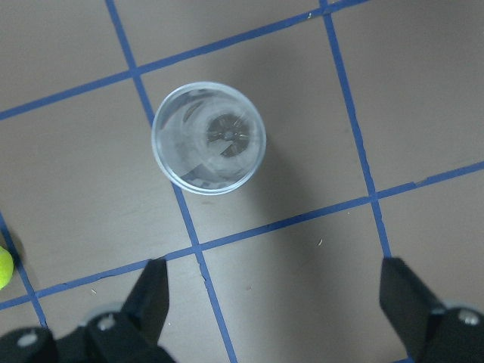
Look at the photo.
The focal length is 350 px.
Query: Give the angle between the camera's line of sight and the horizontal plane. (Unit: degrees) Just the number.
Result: 81
